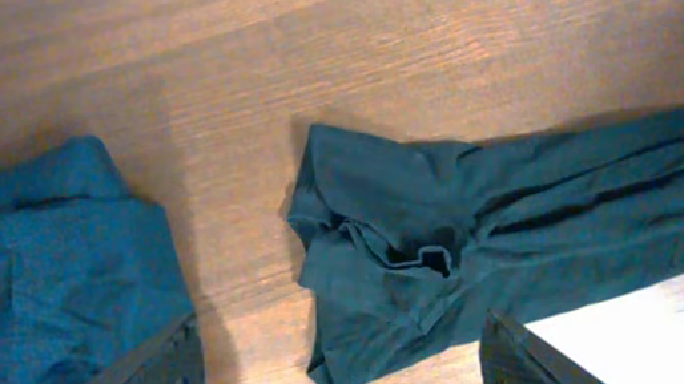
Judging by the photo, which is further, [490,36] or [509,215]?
[490,36]

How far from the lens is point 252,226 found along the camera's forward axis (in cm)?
41.1

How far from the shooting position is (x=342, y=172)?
1.295 ft

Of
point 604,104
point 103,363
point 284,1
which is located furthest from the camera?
point 284,1

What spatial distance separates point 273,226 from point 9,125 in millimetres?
296

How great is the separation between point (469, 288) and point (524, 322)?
5.7 cm

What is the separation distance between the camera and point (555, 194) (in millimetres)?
388

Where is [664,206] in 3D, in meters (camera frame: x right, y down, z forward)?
(0.293, 0.013, 0.386)

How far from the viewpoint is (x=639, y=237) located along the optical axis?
0.382m

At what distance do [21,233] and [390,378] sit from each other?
33.9 centimetres

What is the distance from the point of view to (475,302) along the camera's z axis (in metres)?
0.383

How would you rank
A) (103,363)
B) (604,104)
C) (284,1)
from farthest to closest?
(284,1) > (604,104) > (103,363)

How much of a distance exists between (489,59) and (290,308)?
0.305m

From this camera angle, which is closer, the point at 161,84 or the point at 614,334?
the point at 614,334

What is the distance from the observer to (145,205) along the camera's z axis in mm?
380

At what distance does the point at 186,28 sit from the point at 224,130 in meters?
0.118

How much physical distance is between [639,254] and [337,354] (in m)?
0.284

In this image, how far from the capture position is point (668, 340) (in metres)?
0.377

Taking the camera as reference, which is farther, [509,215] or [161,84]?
[161,84]

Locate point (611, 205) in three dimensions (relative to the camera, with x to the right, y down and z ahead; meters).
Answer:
(0.242, 0.012, 0.385)

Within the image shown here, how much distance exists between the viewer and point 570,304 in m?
0.380

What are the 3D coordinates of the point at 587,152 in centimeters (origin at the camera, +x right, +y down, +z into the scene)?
(22.8, -3.7, 39.6)

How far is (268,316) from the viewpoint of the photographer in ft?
1.313
